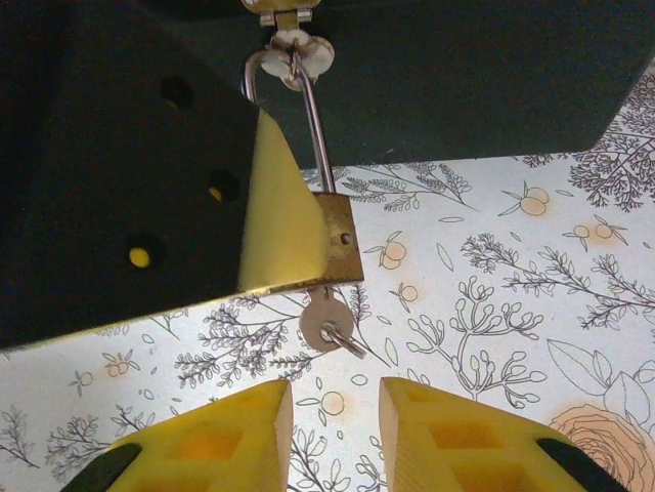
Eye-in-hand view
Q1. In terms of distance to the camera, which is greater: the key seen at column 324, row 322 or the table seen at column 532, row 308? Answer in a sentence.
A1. That's the table.

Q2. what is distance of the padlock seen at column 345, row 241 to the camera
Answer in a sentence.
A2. The depth is 112 millimeters.

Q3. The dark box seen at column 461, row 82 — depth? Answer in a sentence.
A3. The dark box seen at column 461, row 82 sits about 144 millimeters away.

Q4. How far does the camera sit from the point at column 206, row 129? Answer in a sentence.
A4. I'd say 69 millimeters.

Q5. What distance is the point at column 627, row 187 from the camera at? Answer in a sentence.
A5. It's roughly 179 millimeters from the lens.

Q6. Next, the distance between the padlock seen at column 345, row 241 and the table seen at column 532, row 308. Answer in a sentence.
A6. My estimate is 98 millimeters.

